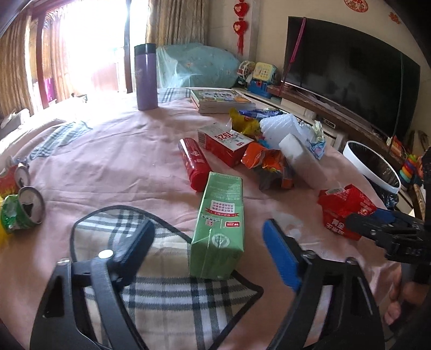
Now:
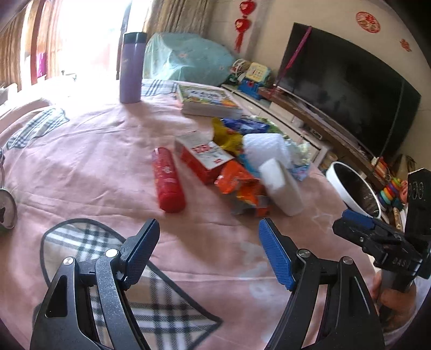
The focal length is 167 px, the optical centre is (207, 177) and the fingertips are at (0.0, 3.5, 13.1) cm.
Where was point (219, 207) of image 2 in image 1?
[247, 184]
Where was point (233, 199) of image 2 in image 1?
[259, 173]
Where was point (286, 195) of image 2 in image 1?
[307, 166]
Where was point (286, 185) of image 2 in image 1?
[306, 155]
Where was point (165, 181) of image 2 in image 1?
[194, 161]
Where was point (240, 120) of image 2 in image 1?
[255, 110]
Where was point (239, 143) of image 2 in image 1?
[257, 128]
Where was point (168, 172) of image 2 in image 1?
[196, 155]
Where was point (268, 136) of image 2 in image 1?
[282, 116]
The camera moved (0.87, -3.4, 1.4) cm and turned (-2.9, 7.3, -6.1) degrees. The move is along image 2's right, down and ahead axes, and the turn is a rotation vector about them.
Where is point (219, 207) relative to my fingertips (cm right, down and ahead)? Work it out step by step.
Match in image 1: (247, 184)
Lens distortion: small
With the camera's turn undone = (247, 184) rotated by (2.9, -7.3, 6.1) degrees = (225, 178)
Parallax in y = 178 - 207 = -29 px
Pixels from centre = 178 - 177 = 1 px
Depth = (focal length * move down - pixels from centre * move ahead) / parallax = (167 * (-3.4) - 1 * 1.4) / (-29) = (-567.8 - 1.4) / (-29) = -569.2 / (-29) = 19.6 cm
Right of the camera: about 1.4 cm
Down from the camera: about 3.7 cm
From the fingertips = (right, down, depth) - fingertips = (1.4, 3.7, 19.6) - (0.0, 3.5, 13.1) = (1.4, 0.2, 6.5) cm
Would closing now pinch that exact spot? no
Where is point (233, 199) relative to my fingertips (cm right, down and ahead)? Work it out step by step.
Match in image 1: (259, 173)
Lens distortion: small
With the camera's turn undone = (259, 173) rotated by (2.9, -7.3, 6.1) degrees = (237, 169)
Parallax in y = 169 - 199 = -30 px
Pixels from centre = 169 - 177 = -8 px
Depth = (focal length * move down - pixels from centre * move ahead) / parallax = (167 * (-3.4) - (-8) * 1.4) / (-30) = (-567.8 - (-11.2)) / (-30) = -556.6 / (-30) = 18.6 cm
Right of the camera: about 3.0 cm
Down from the camera: about 2.6 cm
From the fingertips = (right, down, depth) - fingertips = (3.0, 2.6, 18.6) - (0.0, 3.5, 13.1) = (3.0, -0.9, 5.5) cm
Would closing now pinch that exact spot? no
